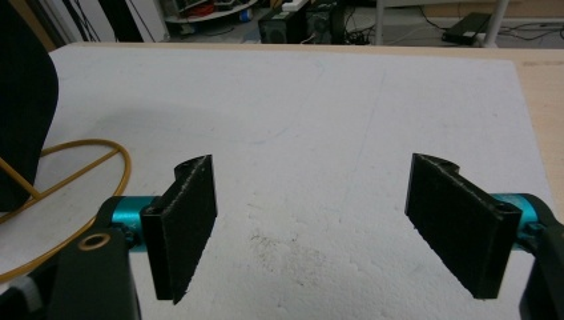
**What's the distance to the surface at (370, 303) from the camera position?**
14.6 centimetres

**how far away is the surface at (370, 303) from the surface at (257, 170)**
12.6 centimetres

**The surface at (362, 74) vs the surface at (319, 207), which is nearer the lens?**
the surface at (319, 207)

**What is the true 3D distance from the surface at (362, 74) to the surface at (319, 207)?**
19.6 centimetres

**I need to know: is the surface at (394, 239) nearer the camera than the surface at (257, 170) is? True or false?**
true

